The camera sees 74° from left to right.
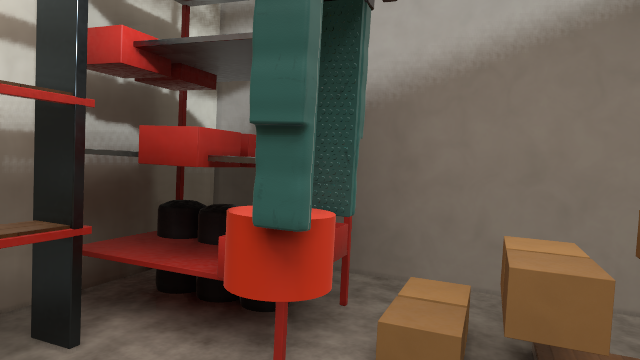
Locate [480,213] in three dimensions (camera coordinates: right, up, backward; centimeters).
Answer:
(159.6, -33.3, -423.3)

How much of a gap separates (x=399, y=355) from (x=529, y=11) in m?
3.427

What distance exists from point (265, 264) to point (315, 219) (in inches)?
1.21

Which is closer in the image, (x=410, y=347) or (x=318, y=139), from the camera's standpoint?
(x=318, y=139)

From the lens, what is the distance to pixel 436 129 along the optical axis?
4371 mm

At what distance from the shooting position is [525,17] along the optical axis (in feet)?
13.248

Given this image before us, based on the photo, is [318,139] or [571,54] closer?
[318,139]

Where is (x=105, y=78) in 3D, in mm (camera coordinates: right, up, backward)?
(-1925, 911, -3822)

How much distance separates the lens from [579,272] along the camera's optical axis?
2075 millimetres

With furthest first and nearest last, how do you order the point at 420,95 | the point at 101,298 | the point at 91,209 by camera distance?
1. the point at 420,95
2. the point at 91,209
3. the point at 101,298

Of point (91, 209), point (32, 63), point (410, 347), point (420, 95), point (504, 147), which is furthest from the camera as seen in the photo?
point (420, 95)

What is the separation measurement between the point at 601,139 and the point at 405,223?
1.948 metres

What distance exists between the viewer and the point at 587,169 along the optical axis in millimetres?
3880

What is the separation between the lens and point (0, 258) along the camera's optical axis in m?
3.093

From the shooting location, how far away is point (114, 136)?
3953 millimetres

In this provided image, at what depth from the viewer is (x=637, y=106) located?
3727mm

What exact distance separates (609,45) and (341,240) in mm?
2982

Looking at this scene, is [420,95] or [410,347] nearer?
[410,347]

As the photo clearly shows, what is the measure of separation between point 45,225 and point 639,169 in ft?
15.137

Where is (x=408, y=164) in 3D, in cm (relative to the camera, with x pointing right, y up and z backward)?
(93.3, 16.3, -448.7)

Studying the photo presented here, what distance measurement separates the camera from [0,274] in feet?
10.172

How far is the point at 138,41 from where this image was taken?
2.892m

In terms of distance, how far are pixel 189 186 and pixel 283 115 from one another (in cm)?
504.4
